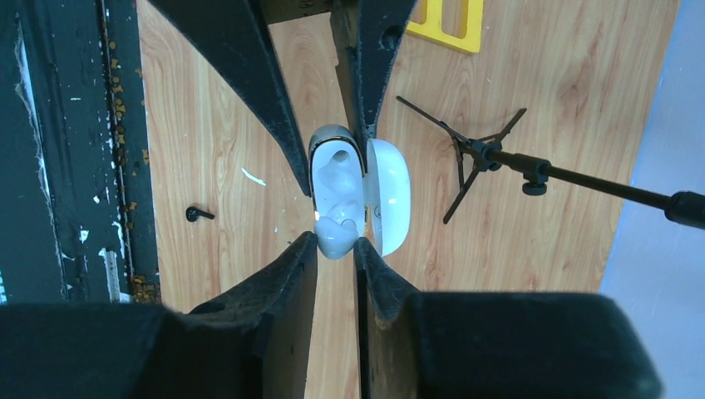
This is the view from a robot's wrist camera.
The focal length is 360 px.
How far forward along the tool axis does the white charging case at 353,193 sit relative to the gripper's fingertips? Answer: Depth-wise, along the approach, the white charging case at 353,193 lies in front of the fingers by 1.8 centimetres.
